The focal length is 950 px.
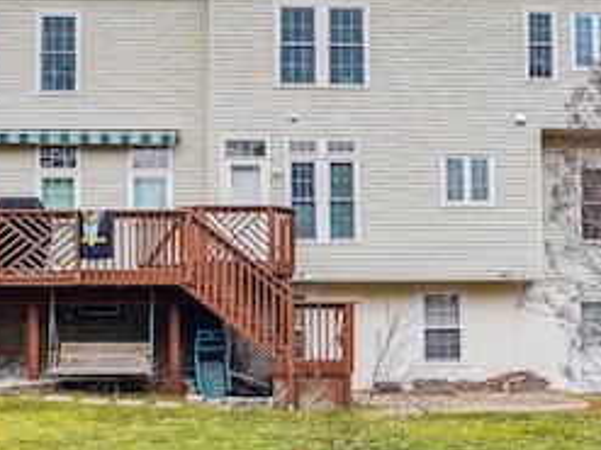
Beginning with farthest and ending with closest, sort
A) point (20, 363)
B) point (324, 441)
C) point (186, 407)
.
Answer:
1. point (20, 363)
2. point (186, 407)
3. point (324, 441)

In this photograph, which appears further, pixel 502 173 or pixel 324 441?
pixel 502 173

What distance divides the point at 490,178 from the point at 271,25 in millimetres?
5000

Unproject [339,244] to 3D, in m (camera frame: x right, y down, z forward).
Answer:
(0.71, 0.34, 17.41)

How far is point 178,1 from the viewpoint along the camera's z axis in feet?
57.6

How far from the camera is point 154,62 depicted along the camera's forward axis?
57.4 feet

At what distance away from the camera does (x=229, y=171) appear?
56.4 feet

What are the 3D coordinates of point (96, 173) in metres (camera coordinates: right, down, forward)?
(-3.78, -0.96, 17.41)

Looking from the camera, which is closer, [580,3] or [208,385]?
[208,385]

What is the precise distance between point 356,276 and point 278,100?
138 inches

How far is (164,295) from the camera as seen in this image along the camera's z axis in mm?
14956

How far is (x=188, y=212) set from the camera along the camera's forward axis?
14082 millimetres

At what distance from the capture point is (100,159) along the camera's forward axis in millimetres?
17454

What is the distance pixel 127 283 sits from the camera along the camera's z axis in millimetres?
14137

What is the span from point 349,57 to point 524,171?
13.0 feet

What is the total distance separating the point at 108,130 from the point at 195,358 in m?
4.93

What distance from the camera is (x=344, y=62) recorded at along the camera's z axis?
17482 mm

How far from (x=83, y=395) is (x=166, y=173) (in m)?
4.94

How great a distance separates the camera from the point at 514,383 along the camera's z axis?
58.8 feet

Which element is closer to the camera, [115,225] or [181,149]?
[115,225]

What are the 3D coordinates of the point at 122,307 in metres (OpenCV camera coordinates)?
(-3.15, 1.45, 16.84)

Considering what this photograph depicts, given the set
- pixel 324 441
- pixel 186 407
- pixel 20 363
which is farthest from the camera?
pixel 20 363

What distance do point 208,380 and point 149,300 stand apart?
5.69 ft
